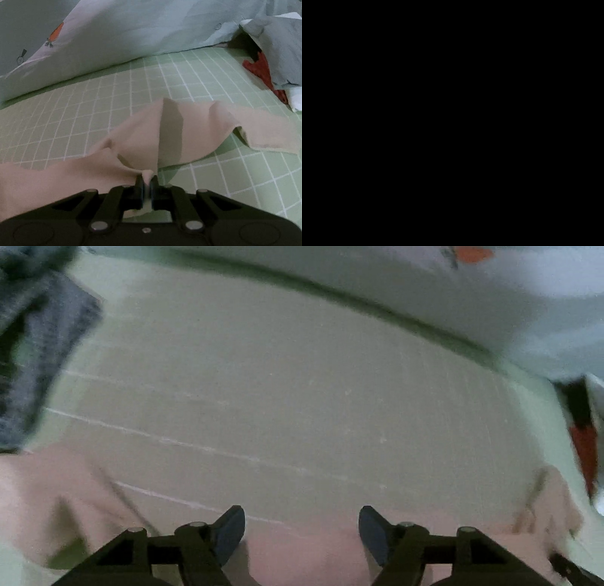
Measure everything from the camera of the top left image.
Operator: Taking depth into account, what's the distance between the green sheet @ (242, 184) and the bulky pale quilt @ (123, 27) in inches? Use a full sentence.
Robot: From the green sheet @ (242, 184) to the bulky pale quilt @ (123, 27) it is 15.1 inches.
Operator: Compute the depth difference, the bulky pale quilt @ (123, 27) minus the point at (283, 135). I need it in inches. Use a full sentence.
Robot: The difference in camera distance, the bulky pale quilt @ (123, 27) minus the point at (283, 135), is 3.8 inches.
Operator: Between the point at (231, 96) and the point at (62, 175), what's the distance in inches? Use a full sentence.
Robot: Going straight from the point at (231, 96) to the point at (62, 175) covers 13.3 inches.
